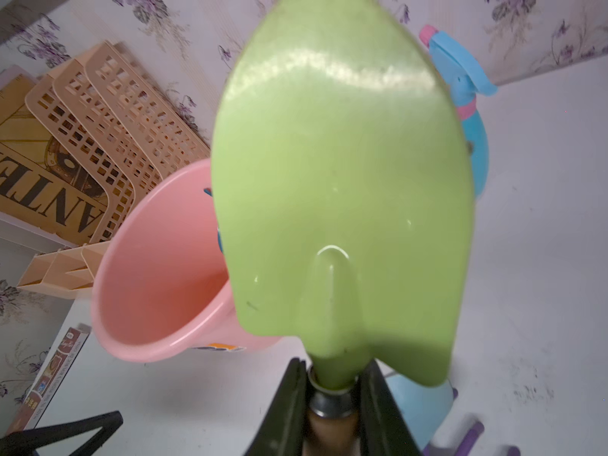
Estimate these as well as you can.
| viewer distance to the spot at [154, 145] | 52.3 cm |
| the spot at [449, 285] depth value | 6.6 cm |
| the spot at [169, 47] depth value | 49.0 cm |
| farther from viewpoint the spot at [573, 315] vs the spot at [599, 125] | The spot at [599, 125] |
